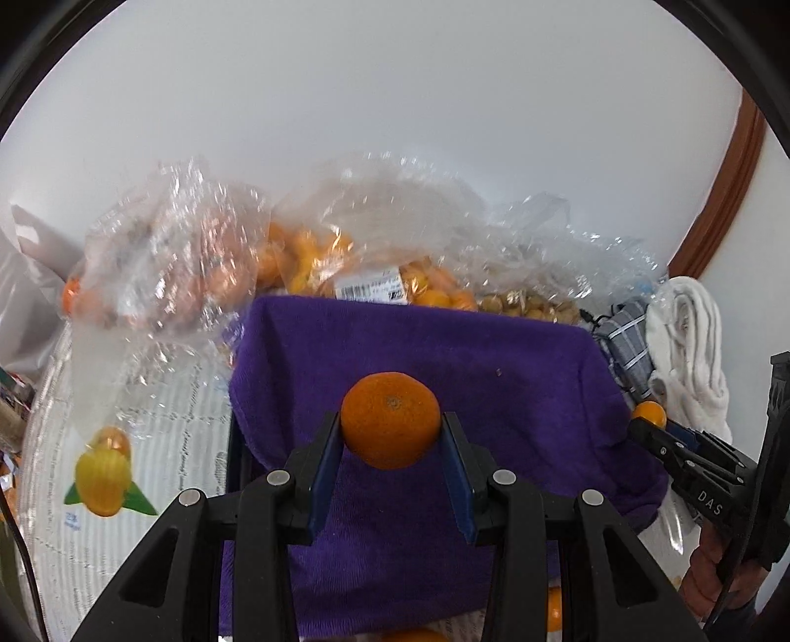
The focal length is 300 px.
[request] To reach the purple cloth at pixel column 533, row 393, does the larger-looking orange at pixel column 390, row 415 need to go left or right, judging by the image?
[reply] right
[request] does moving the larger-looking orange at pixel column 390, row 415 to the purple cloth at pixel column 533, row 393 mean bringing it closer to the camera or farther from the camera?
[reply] farther
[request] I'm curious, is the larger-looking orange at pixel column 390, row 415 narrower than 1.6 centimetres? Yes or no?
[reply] no
